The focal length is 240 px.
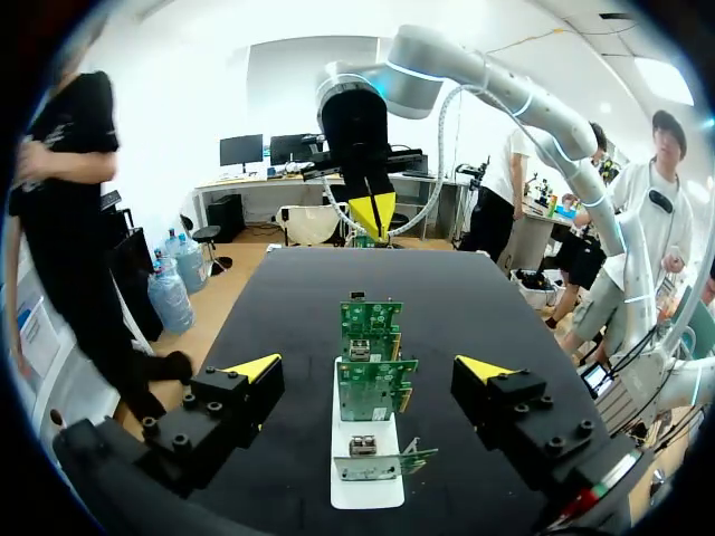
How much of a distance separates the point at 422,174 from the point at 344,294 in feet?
7.19

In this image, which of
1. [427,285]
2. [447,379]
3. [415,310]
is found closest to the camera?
[447,379]

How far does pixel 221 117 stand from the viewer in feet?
6.96

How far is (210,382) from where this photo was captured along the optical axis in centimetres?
6.2

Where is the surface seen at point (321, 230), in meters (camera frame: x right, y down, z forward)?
(-0.315, -0.290, 1.563)

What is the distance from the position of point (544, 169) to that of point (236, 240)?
158.18 inches

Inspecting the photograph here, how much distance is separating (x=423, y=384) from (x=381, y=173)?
291 mm

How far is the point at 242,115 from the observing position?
2.20m

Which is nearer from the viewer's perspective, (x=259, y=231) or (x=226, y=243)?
(x=226, y=243)

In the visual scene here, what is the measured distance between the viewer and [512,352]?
36.0 cm

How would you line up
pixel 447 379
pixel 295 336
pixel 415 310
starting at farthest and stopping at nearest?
pixel 415 310 → pixel 295 336 → pixel 447 379

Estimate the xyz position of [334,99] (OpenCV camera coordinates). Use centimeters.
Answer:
(-3.1, -16.5, 17.8)

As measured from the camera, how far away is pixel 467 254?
71.6cm

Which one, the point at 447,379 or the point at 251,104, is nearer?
the point at 447,379

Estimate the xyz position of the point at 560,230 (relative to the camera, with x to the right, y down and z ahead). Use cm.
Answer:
(193.4, -42.8, 174.3)

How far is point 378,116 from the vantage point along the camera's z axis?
20.2 centimetres

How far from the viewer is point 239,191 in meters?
2.66

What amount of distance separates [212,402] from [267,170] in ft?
8.37

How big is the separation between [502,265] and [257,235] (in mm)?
2719

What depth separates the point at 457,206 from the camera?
2.48 m

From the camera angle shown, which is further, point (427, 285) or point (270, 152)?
point (270, 152)

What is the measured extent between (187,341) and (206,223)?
1690 millimetres

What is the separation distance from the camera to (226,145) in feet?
7.18
